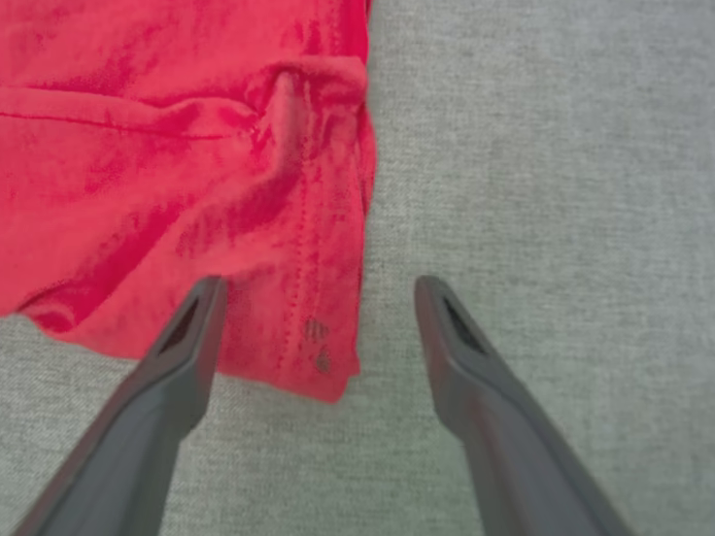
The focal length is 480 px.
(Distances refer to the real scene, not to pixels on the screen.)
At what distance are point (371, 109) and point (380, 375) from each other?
7.8 centimetres

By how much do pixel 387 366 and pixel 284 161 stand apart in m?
0.063

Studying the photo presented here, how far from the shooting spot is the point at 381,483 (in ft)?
0.432

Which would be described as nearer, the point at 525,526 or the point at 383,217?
the point at 525,526

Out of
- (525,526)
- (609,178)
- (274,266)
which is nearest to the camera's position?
(525,526)

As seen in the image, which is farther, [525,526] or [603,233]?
[603,233]

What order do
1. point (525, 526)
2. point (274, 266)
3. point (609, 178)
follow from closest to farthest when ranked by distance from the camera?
point (525, 526), point (274, 266), point (609, 178)

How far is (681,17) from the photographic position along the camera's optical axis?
158 mm

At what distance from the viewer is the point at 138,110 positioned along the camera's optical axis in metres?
0.130

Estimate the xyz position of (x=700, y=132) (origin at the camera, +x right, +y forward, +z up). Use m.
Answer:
(0.104, 0.151, 0.041)

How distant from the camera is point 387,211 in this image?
0.139 metres

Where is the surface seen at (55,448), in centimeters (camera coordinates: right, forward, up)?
(-8.5, 12.6, -5.1)

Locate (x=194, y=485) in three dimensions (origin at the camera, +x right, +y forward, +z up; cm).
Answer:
(-4.5, 12.8, -6.0)

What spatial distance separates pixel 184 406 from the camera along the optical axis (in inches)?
3.12

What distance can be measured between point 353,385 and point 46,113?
11.5 centimetres

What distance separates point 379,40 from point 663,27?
0.091 meters

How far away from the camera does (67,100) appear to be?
0.127m

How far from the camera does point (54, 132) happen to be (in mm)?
125

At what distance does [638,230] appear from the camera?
14.5 cm

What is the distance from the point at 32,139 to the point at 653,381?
18.7 cm

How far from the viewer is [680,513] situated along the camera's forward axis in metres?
0.137

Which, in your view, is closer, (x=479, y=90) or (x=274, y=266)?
(x=274, y=266)

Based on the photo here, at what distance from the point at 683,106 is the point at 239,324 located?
149mm
